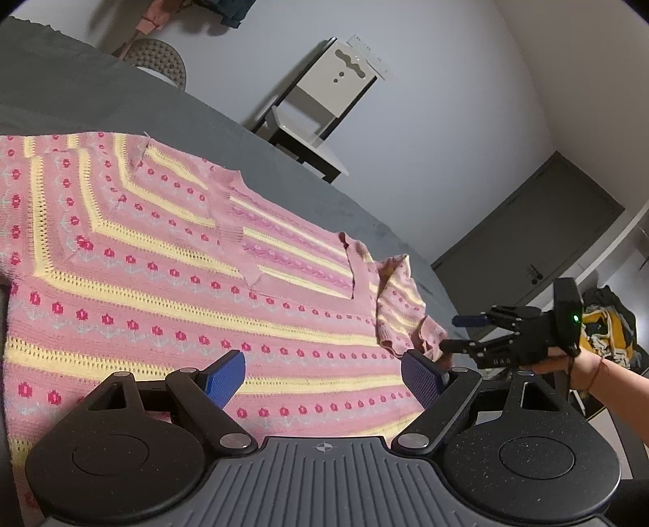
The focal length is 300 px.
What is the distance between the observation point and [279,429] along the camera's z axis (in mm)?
174

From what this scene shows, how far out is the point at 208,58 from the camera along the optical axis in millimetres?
1184

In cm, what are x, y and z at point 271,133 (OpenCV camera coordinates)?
(-23.1, -62.5, 120.0)

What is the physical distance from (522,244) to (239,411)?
268.6 cm

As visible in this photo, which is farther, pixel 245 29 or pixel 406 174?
pixel 406 174

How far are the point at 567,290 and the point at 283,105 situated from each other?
1.591 meters

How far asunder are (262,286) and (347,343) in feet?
0.322

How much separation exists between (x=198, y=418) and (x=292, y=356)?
0.159 meters

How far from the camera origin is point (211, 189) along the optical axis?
0.974 ft

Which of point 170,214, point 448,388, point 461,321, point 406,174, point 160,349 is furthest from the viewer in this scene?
point 406,174

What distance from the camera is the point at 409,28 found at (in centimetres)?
126.1

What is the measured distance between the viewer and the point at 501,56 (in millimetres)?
1420

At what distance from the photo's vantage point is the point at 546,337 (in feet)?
0.928

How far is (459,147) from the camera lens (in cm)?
191.5

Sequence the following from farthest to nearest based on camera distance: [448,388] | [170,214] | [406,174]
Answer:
[406,174]
[170,214]
[448,388]

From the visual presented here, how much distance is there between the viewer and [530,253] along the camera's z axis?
2.108 m

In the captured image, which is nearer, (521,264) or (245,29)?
(245,29)

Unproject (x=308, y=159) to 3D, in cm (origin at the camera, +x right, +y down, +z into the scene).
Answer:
(-7.4, -52.7, 129.0)

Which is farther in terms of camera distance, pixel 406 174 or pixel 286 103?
pixel 406 174

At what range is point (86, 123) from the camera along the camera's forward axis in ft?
0.689

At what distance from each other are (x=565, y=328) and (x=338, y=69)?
1612 millimetres

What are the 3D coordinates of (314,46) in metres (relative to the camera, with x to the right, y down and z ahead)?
(-0.053, -1.234, 1.272)

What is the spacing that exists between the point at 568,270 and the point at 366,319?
239.9cm
